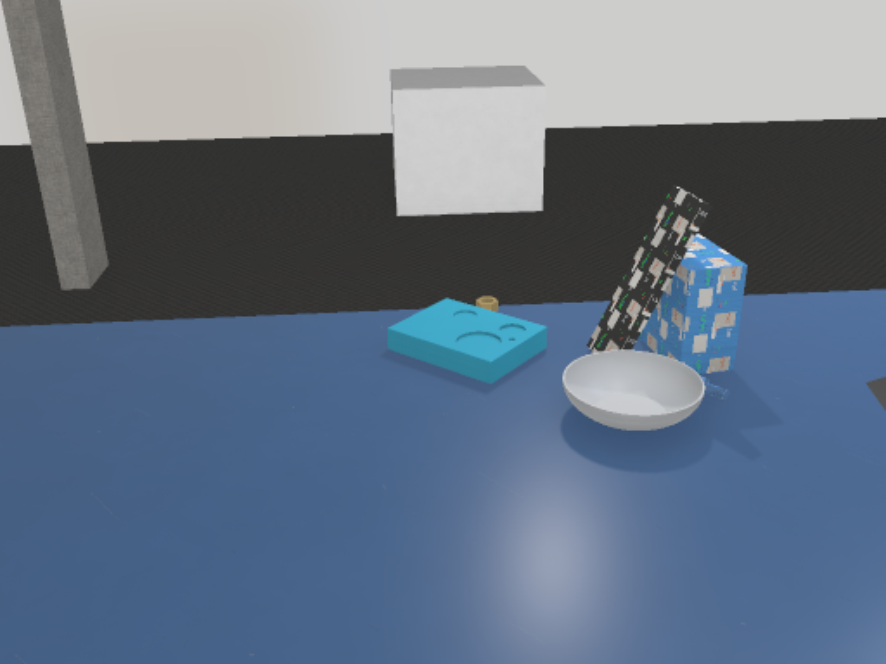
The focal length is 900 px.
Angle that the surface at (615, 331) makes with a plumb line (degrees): 26
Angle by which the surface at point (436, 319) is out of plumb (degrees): 90
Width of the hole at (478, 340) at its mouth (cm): 5.3
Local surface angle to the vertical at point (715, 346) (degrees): 0
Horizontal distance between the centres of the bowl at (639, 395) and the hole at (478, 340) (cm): 19.7
